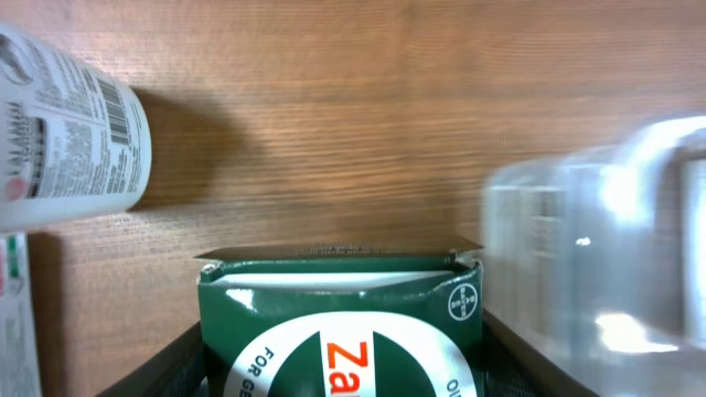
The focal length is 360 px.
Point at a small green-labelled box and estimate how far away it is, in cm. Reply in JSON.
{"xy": [339, 321], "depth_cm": 7.0}
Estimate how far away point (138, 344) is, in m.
0.179
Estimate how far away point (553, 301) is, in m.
0.201
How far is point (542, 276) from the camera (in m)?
0.199
